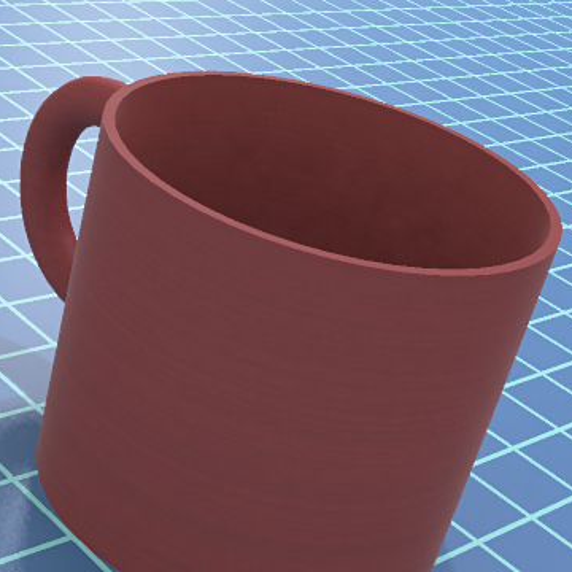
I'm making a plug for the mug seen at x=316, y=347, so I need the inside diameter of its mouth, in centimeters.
7.6

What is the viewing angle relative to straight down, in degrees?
65

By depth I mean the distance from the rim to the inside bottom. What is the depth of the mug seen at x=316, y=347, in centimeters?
6.3

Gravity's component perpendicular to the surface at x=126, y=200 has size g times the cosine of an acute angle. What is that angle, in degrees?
90

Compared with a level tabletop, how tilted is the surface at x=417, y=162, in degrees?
90

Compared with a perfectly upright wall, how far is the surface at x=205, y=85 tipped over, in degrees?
0

